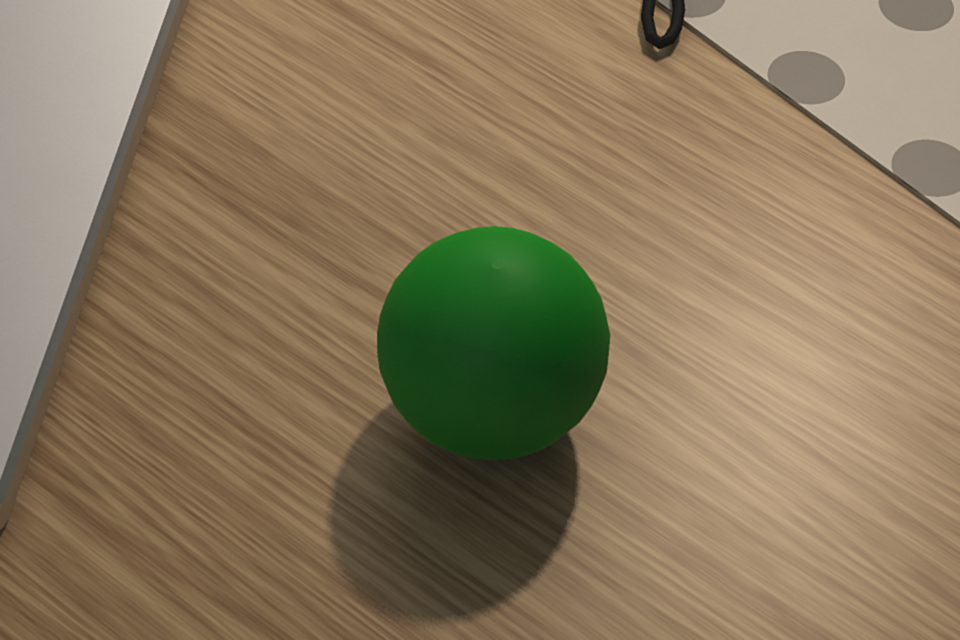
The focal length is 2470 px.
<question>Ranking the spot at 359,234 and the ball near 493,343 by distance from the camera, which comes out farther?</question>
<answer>the spot at 359,234</answer>
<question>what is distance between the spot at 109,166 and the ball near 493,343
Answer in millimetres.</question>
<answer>roughly 142 millimetres</answer>
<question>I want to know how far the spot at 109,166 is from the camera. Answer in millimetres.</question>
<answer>roughly 658 millimetres</answer>
